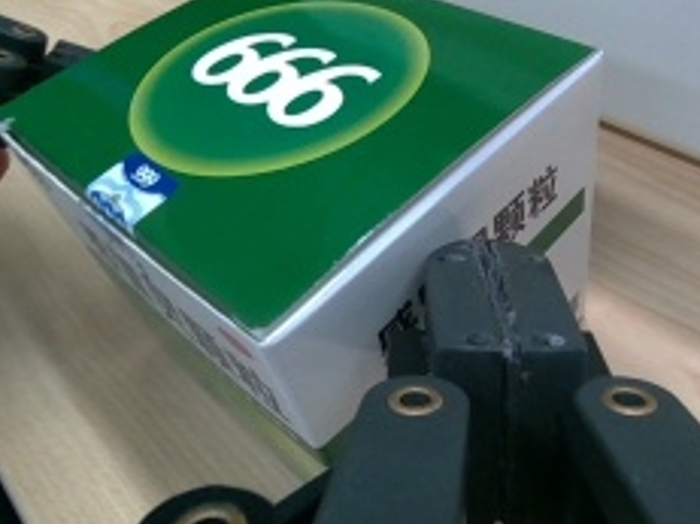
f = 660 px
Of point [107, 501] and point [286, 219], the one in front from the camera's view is point [286, 219].
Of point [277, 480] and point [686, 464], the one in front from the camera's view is point [686, 464].
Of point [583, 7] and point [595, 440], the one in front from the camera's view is point [595, 440].
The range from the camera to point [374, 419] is 6.6 centimetres.
